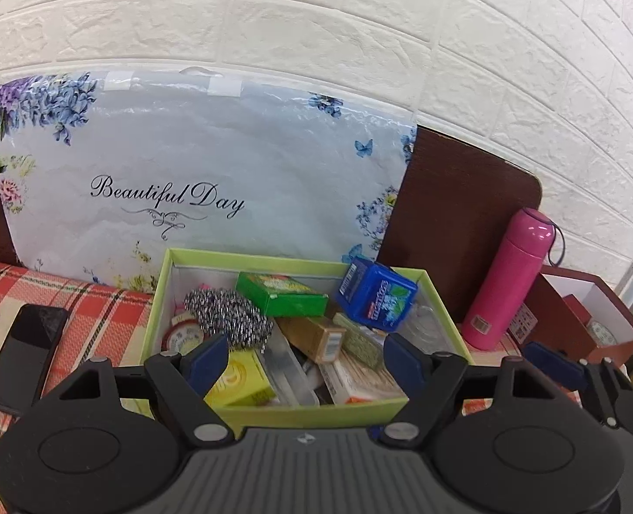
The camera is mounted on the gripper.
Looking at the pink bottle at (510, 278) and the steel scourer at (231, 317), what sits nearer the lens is the steel scourer.
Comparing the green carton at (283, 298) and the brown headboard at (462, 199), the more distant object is the brown headboard.
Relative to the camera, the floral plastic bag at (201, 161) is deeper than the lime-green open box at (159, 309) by 47 mm.
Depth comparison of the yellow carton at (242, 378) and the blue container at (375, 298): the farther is the blue container.
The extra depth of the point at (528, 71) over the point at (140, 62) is 36 mm.
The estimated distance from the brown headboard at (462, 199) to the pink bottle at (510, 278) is 119 mm.
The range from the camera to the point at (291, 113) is 271 mm.
